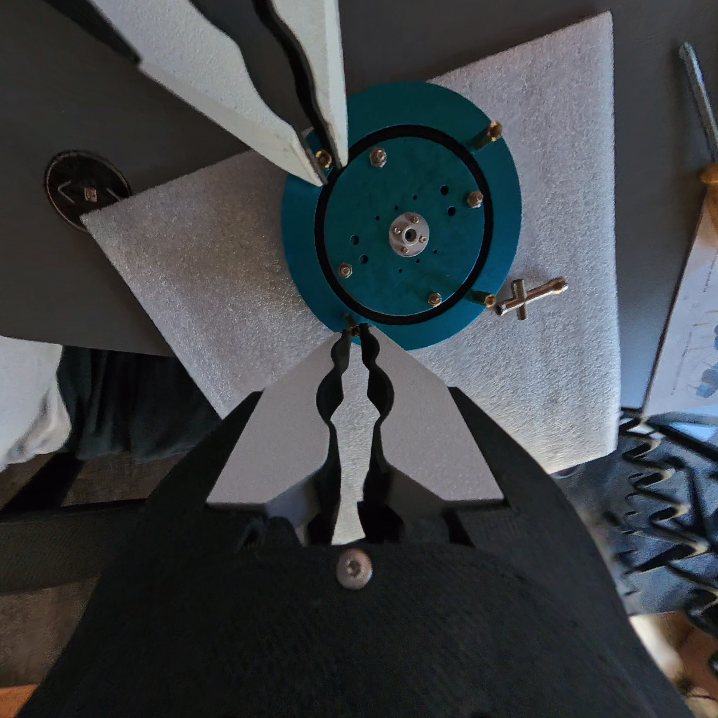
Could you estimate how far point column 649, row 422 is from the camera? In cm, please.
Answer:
128.6 centimeters
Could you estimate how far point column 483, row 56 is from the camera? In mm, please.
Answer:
153 millimeters
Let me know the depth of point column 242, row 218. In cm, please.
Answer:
15.4 centimeters
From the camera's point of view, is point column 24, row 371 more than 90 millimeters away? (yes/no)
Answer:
Yes
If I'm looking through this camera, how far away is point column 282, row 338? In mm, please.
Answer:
179 millimeters
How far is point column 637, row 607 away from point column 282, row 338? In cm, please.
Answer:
289.0 centimeters
